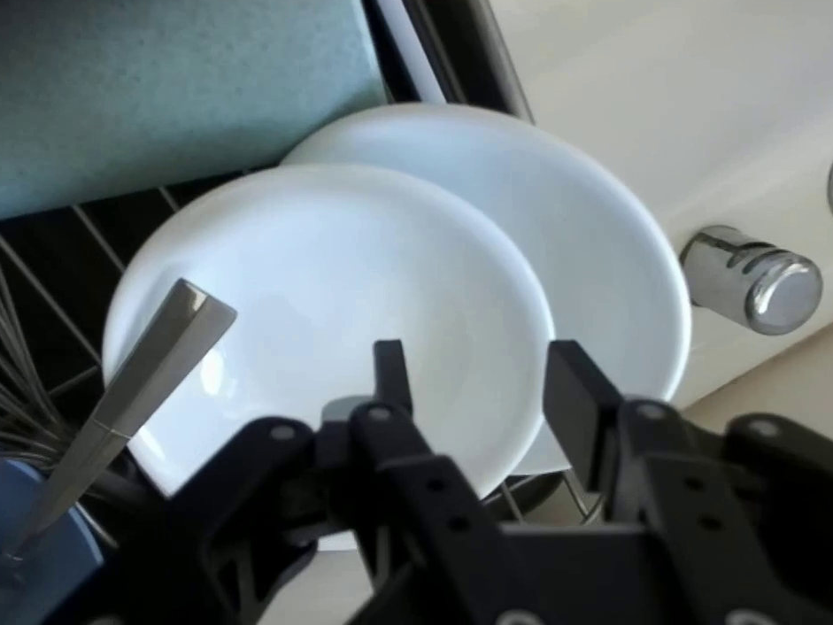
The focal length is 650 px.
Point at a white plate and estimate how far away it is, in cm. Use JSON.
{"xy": [586, 232], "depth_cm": 16.1}
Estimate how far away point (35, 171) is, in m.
0.174
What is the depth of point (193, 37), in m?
0.152
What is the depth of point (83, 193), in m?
0.185
